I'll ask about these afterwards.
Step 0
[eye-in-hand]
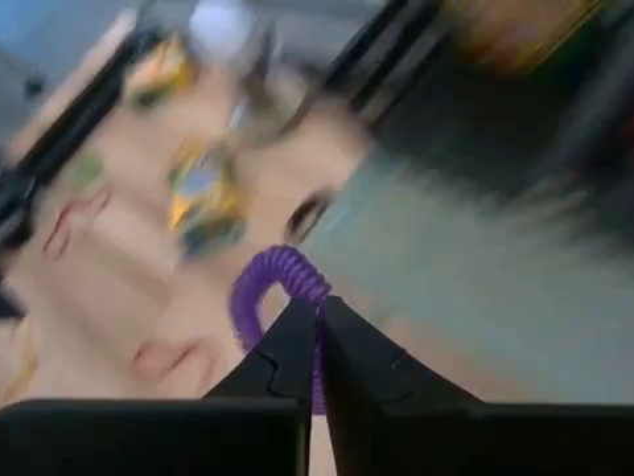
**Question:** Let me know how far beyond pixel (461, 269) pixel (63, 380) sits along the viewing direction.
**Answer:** 22.6 cm

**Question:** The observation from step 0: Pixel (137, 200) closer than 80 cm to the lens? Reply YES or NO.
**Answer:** YES

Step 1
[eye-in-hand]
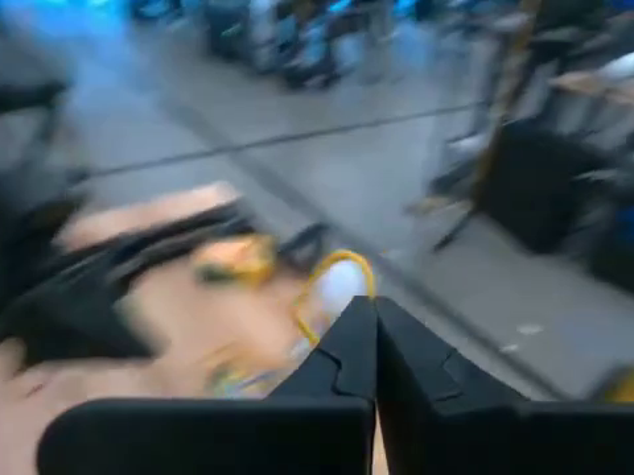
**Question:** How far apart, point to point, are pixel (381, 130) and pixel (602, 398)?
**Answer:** 357.6 cm

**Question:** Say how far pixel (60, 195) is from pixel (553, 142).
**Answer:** 235.6 cm

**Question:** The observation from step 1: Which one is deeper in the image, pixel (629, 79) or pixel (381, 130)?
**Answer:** Pixel (381, 130)

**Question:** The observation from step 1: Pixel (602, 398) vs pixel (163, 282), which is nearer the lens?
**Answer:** Pixel (602, 398)

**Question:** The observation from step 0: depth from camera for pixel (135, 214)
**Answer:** 51.3 cm

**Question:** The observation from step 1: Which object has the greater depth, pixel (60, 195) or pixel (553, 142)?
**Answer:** Pixel (553, 142)

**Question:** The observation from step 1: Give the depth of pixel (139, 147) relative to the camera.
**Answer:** 286.3 cm

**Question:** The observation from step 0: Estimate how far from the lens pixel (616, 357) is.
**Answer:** 17.2 cm

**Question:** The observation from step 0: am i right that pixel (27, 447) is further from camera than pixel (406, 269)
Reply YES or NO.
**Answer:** NO

